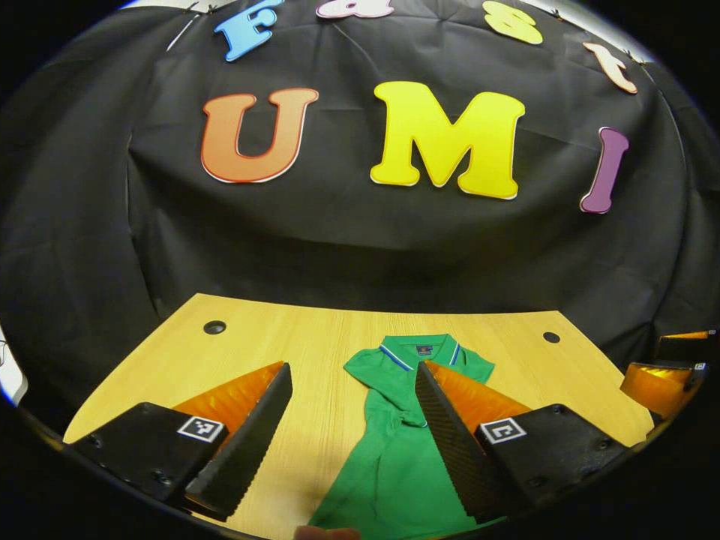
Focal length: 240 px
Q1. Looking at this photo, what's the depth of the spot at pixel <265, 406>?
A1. 9.1 cm

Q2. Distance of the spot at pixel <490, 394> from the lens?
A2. 9.4 cm

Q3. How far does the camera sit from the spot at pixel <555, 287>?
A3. 53.0 cm

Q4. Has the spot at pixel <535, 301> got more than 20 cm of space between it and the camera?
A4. yes

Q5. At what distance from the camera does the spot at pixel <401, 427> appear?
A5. 27.2 cm

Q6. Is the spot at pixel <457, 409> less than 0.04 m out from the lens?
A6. no

